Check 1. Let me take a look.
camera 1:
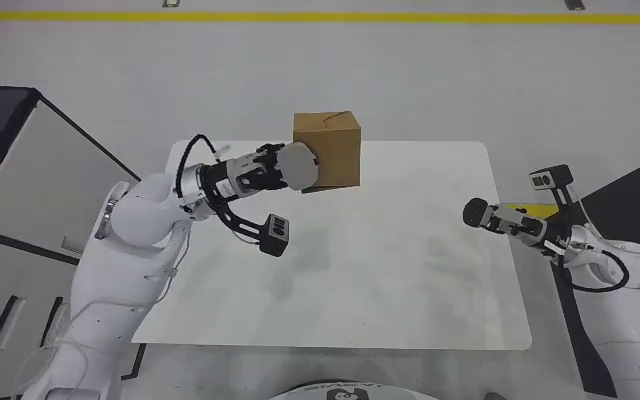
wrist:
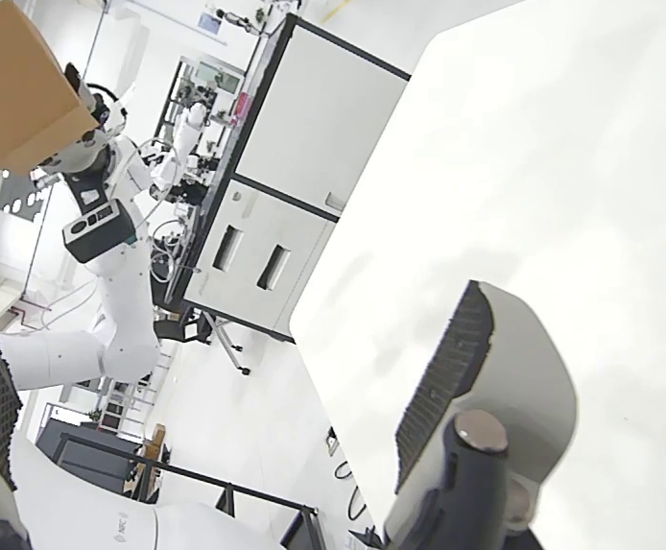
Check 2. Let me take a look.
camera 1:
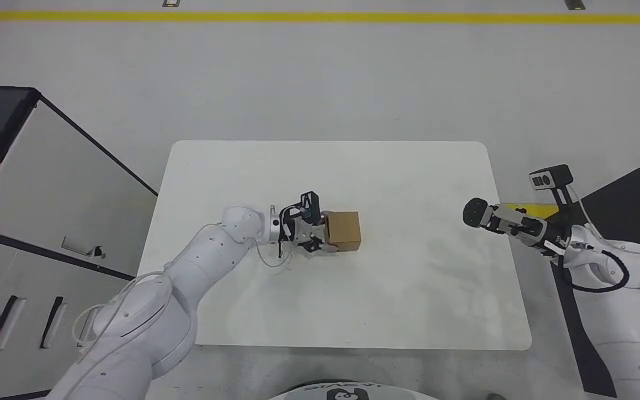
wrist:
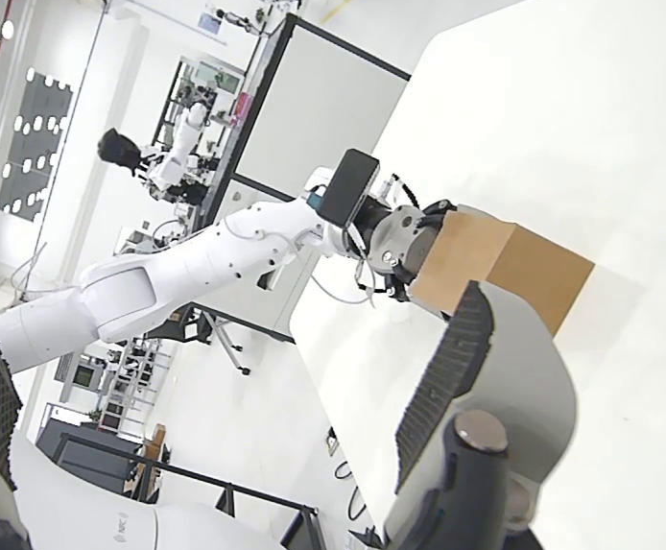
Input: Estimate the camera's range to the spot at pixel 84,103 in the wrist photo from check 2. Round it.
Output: approximately 5.60 meters
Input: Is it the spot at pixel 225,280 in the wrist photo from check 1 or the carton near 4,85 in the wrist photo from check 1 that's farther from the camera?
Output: the spot at pixel 225,280 in the wrist photo from check 1
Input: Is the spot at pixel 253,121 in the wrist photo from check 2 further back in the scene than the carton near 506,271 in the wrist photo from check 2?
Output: yes
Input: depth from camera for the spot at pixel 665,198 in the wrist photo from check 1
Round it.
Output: approximately 0.36 meters
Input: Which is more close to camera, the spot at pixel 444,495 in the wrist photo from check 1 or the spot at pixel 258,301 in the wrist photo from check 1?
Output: the spot at pixel 444,495 in the wrist photo from check 1
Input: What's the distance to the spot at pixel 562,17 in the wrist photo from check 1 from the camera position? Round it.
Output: approximately 0.55 meters
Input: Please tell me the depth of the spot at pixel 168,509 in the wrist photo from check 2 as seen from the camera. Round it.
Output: approximately 0.50 meters
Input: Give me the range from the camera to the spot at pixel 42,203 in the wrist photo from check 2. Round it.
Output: approximately 5.63 meters
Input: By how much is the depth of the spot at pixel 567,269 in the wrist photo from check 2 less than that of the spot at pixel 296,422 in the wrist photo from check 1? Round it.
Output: 1.95 meters
